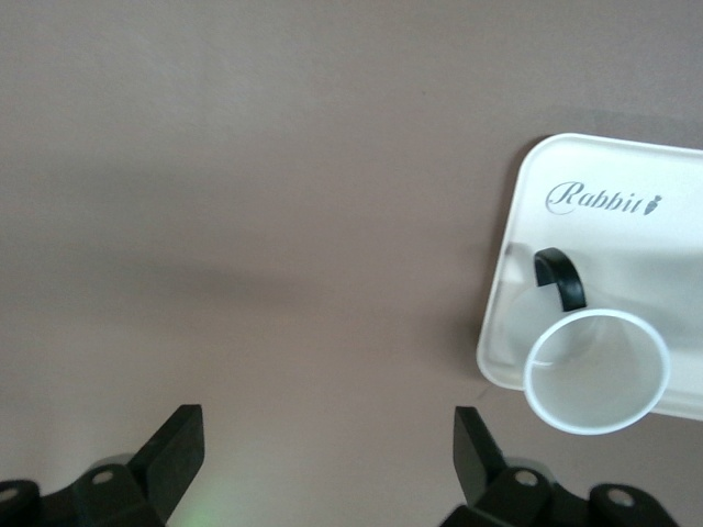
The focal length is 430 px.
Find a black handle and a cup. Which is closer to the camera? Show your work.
Black handle: at (555, 268), depth: about 29.4 cm
Cup: at (594, 359), depth: about 35.9 cm
Compare the depths: 29.4 < 35.9
Answer: black handle
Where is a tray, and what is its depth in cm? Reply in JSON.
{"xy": [618, 203], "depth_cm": 33.8}
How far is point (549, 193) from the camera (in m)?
0.340
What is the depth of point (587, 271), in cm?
35.5
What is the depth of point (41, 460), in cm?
47.3
